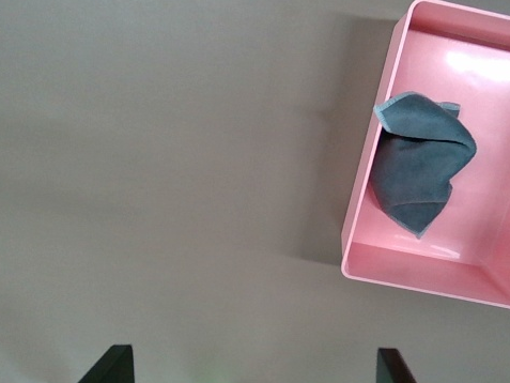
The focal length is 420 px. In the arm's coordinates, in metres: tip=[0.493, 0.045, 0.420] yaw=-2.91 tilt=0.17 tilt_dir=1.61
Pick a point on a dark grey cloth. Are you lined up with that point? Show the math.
Dark grey cloth: pixel (427, 146)
Where the gripper would land: (284, 164)
Gap right in the image ~ 0.167 m
Gap up in the image ~ 0.035 m
Image right, in the arm's axes = (cos(yaw), sin(yaw)) = (cos(-2.91), sin(-2.91)) = (-0.973, -0.230)
Image up, in the arm's axes = (-sin(yaw), cos(yaw)) = (0.230, -0.973)
Move = gap right * image right + gap up * image up = 0.167 * (-0.973, -0.230) + 0.035 * (0.230, -0.973) = (-0.154, -0.072) m
Goal = tip + move = (0.493, 0.045) + (-0.154, -0.072) = (0.339, -0.027) m
Distance to move = sqrt((-0.154)**2 + (-0.072)**2) = 0.170 m
Lined up (within 0.02 m)? 0.170 >= 0.02, so no
